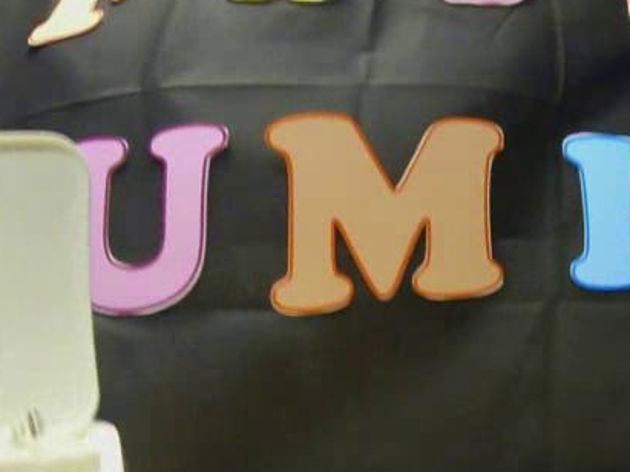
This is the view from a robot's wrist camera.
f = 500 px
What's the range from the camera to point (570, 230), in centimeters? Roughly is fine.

From where the picture was taken, point (570, 230) is about 67 centimeters away.

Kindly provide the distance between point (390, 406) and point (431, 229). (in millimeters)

Going straight from point (390, 406) to point (431, 229) covers 300 millimeters.

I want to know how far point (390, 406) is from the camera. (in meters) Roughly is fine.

The camera is separated from point (390, 406) by 0.66 meters.

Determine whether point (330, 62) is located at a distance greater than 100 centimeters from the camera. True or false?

false

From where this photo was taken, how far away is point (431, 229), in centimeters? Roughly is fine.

In camera coordinates, point (431, 229) has a depth of 67 centimeters.

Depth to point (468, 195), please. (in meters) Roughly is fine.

Looking through the camera, point (468, 195) is about 0.67 meters away.

